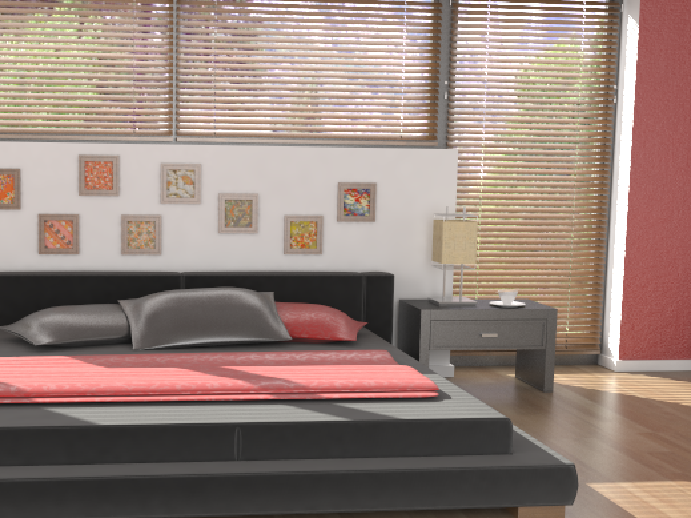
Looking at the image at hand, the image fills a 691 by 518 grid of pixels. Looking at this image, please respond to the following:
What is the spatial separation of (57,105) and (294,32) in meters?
1.30

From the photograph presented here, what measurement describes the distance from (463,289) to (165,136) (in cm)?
184

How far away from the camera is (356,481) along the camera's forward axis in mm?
3696

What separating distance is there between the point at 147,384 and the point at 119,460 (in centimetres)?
45

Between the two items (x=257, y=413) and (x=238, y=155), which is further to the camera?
(x=238, y=155)

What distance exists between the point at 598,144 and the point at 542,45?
645mm

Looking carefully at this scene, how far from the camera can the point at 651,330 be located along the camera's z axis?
6672 mm

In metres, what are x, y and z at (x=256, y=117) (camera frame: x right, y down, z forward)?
(-0.48, -0.75, 6.32)

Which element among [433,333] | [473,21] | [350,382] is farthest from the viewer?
[473,21]

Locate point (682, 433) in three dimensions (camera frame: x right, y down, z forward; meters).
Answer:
(1.45, 0.76, 5.18)

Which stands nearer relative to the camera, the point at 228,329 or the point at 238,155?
the point at 228,329

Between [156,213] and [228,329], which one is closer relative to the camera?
[228,329]

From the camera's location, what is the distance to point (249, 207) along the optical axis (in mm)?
6009

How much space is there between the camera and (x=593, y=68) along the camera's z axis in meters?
6.65

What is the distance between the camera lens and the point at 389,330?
19.8 feet

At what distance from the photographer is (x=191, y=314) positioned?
5203mm

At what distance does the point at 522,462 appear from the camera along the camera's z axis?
3859 millimetres

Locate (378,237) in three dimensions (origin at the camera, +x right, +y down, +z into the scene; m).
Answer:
(0.17, -0.11, 6.18)

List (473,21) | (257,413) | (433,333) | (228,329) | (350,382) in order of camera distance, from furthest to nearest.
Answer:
(473,21) → (433,333) → (228,329) → (350,382) → (257,413)

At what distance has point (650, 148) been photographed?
6565 mm

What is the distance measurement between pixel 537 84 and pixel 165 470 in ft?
12.4

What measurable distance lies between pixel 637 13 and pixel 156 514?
4.18m

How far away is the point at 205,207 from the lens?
596 cm
